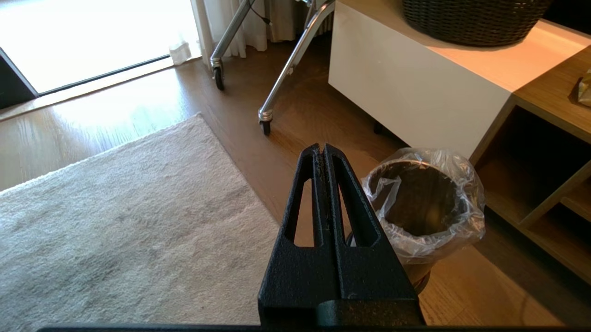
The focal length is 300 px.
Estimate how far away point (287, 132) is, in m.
1.157
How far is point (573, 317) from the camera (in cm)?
72.7
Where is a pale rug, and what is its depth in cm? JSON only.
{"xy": [129, 222], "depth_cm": 90.3}
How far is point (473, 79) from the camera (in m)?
0.673
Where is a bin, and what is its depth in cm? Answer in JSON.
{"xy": [423, 202], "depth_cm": 69.1}
